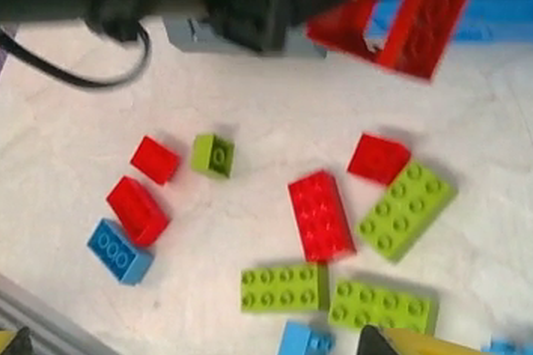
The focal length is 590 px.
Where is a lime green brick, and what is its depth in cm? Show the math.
Location: (417, 196)
Endpoints: (374, 247), (435, 174)
Apparent size = √((435 - 374)² + (247 - 174)²) = 95 px
True size ≈ 6.1 cm
Depth = focal length × true size / apparent size = 590 × 6.1 / 95 = 37.9 cm
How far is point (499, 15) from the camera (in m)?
0.35
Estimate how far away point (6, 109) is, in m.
0.77
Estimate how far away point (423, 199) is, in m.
0.38
